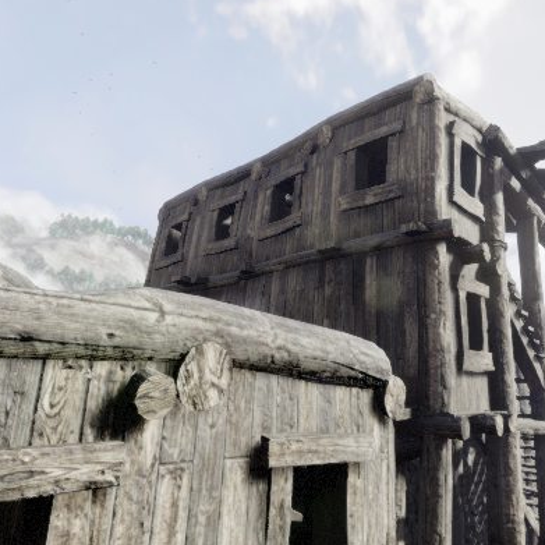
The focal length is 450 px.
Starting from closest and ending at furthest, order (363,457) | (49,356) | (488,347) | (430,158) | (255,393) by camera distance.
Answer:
(49,356) → (255,393) → (363,457) → (430,158) → (488,347)

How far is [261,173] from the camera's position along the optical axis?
34.9ft

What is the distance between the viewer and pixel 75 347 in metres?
2.49

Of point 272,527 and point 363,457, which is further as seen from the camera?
point 363,457

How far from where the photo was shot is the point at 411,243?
686 centimetres

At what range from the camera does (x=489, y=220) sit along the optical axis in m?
8.19

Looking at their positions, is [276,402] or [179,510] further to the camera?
[276,402]

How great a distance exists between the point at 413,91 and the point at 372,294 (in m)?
3.60

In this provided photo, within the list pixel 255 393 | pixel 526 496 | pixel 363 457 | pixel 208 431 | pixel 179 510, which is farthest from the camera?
pixel 526 496

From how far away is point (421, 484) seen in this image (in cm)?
561

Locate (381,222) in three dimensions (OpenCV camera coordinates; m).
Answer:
(1.90, -0.85, 7.55)

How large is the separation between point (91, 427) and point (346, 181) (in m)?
6.87

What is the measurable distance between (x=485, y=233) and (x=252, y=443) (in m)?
6.84

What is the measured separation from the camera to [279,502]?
3.17 m

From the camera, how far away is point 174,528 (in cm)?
268

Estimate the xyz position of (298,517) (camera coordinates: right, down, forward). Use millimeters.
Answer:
(322, 2825, 4941)

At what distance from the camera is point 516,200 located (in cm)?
926

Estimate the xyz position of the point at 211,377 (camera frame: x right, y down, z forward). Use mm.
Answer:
(-385, 694, 2963)

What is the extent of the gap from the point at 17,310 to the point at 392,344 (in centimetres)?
543

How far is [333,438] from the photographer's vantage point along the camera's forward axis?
11.7 ft

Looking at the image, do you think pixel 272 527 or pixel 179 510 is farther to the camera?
pixel 272 527

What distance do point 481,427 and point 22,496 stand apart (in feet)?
19.7

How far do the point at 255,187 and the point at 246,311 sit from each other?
7.60 meters
